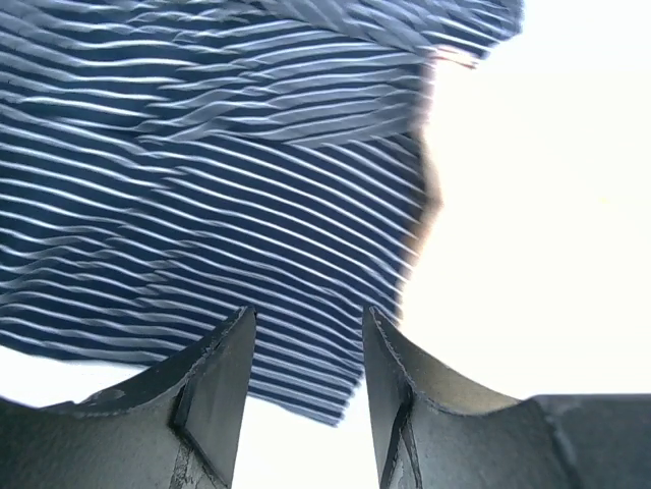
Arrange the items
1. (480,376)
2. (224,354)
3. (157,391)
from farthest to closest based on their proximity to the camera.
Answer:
1. (480,376)
2. (224,354)
3. (157,391)

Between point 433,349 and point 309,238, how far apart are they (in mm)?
99

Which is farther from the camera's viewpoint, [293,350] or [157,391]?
[293,350]

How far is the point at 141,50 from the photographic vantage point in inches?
6.52

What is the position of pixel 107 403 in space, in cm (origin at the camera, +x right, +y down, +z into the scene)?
(-3.7, 2.6, 6.4)

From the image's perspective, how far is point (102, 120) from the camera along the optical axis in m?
0.166

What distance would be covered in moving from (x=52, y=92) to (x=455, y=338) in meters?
0.231

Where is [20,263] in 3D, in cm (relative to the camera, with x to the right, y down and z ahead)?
(-13.2, 0.7, 16.6)

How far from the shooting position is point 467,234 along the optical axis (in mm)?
223

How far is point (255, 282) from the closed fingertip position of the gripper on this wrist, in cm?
5.5

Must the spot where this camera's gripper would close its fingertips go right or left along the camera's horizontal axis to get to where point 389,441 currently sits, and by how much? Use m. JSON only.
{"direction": "right", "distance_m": 0.021}

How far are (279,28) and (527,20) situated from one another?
137mm

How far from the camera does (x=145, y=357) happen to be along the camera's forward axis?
0.610 ft

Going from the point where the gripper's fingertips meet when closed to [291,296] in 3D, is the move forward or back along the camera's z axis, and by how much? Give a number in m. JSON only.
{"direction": "forward", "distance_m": 0.052}

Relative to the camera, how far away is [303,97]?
187mm

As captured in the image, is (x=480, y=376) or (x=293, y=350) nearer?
(x=293, y=350)

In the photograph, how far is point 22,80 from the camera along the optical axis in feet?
0.513

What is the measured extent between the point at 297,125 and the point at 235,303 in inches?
3.56

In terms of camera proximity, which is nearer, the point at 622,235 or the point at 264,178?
the point at 264,178

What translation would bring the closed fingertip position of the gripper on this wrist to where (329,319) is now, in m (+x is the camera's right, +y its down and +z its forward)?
(0.007, 0.013, 0.060)

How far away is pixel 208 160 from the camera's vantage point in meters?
0.180

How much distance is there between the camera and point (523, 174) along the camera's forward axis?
227 mm

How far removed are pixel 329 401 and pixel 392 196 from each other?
4.57 inches

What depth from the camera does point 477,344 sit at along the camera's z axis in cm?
23.7

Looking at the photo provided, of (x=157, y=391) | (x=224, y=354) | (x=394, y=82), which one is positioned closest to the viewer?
(x=157, y=391)

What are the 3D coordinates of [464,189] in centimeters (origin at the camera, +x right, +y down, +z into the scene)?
(7.3, -3.2, 21.9)

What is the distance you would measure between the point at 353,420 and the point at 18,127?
0.691 ft
